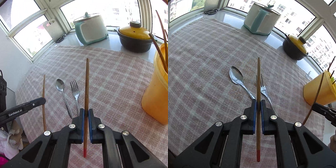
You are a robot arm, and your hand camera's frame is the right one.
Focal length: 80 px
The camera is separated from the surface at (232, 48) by 248 mm.
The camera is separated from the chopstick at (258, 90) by 126 mm.
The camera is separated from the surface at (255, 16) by 261 mm.
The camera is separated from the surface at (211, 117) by 147 mm.
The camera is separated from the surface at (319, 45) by 395 mm.
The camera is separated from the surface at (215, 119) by 149 mm.
